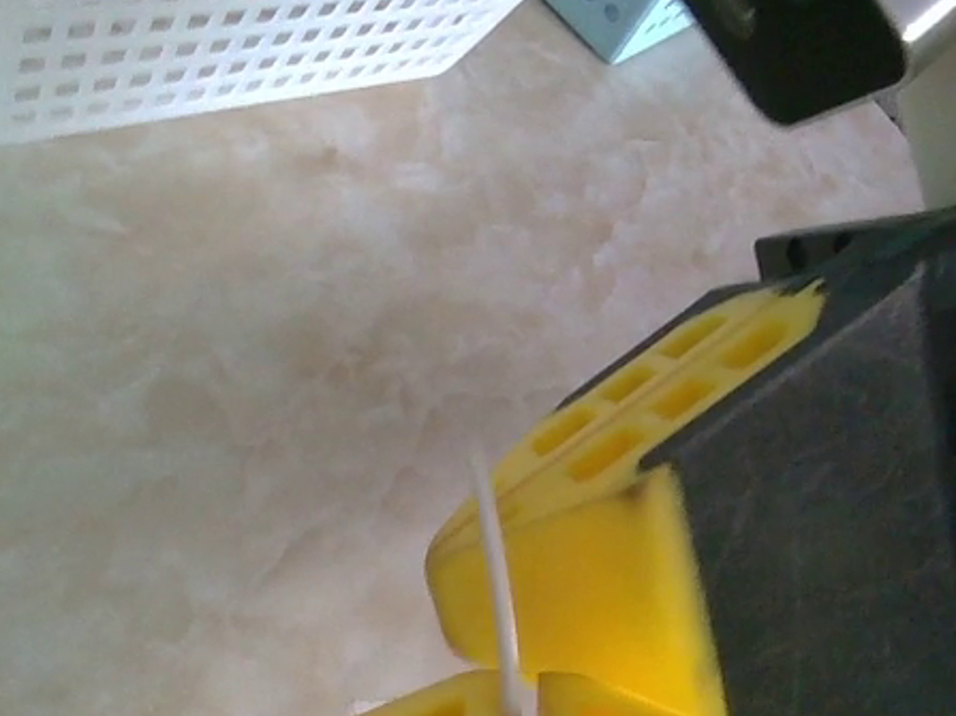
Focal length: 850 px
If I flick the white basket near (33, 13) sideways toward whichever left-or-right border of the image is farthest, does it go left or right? right
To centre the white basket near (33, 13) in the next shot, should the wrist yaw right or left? left
